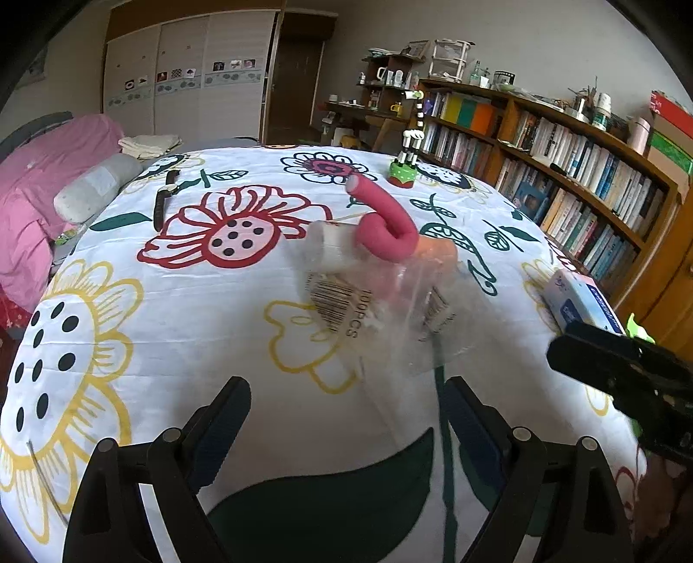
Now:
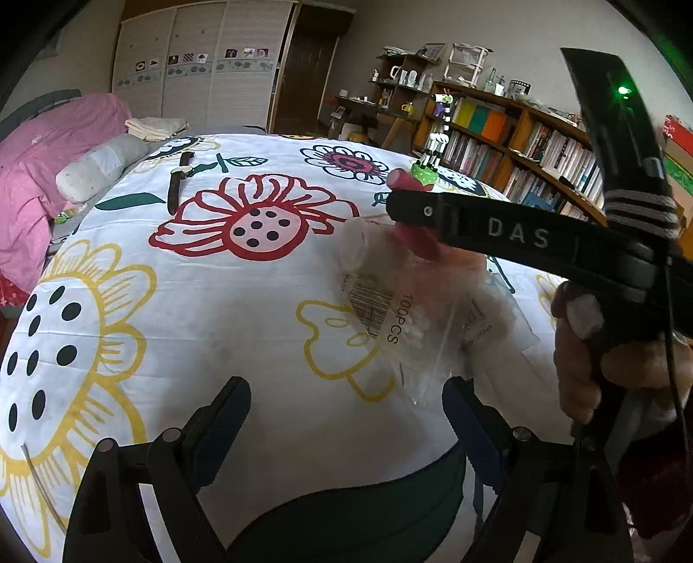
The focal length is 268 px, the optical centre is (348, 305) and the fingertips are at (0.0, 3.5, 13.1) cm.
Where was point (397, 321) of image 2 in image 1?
[357, 316]
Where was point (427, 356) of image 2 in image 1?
[387, 348]
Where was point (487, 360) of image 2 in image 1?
[452, 349]
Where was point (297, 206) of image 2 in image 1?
[272, 214]
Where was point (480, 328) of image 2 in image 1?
[442, 319]
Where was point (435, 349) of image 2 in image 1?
[395, 342]
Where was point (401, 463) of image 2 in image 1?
[363, 452]
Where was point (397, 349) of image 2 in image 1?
[357, 343]
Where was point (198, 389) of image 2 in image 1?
[176, 385]
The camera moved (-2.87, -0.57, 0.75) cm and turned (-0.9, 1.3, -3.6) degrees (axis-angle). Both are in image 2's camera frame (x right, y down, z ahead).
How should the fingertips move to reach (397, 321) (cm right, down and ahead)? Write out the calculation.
Match in image 1: (357, 316)
Lens distortion: small
Corrected for the turn = (357, 316) rotated by (0.9, -1.3, 3.6) degrees = (350, 312)
Shift in x = 350 - 397 = -47 px
Pixels from centre = 350 - 348 = 2 px
Depth = (focal length * move right - pixels from centre * move ahead) / shift = (268 * (-2.87) - 2 * 0.75) / (-47) = (-769.16 - 1.5) / (-47) = -770.66 / (-47) = 16.4 cm
Right of the camera = (x - centre x) * depth / focal length = (397 - 348) * 16.4 / 268 = 3.0 cm
Down from the camera = (y - centre y) * depth / focal length = (321 - 305) * 16.4 / 268 = 1.0 cm
Offset = (right, down, depth) - fingertips = (3.0, 1.0, 16.4) - (0.0, 3.5, 13.1) = (3.0, -2.5, 3.3) cm
Between the fingers? no
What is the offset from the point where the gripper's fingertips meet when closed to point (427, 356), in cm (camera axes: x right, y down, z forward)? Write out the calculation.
Match in image 1: (387, 348)
Lens distortion: small
Corrected for the turn = (387, 348) rotated by (0.9, -1.3, 3.6) degrees = (378, 346)
Shift in x = 378 - 427 = -49 px
Pixels from centre = 378 - 348 = 30 px
Depth = (focal length * move right - pixels from centre * move ahead) / shift = (268 * (-2.87) - 30 * 0.75) / (-49) = (-769.16 - 22.5) / (-49) = -791.66 / (-49) = 16.2 cm
Right of the camera ≈ 5.0 cm
Down from the camera ≈ 3.2 cm
Offset = (right, down, depth) - fingertips = (5.0, 3.2, 16.2) - (0.0, 3.5, 13.1) = (5.0, -0.3, 3.1) cm
Between the fingers? no
